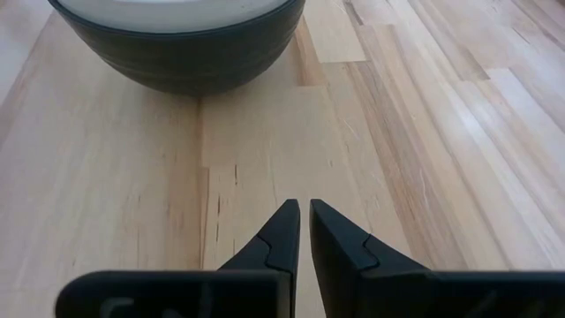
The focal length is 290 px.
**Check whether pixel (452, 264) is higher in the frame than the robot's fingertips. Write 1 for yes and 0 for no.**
0.

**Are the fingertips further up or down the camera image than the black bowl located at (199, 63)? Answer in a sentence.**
The fingertips are further down in the camera image.

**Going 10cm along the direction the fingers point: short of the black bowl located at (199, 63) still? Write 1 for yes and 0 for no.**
0

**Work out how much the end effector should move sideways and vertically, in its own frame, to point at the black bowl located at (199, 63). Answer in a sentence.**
The sideways and vertical offset from the gripper's axis to the black bowl located at (199, 63) is 0.054m left and 0.051m up.

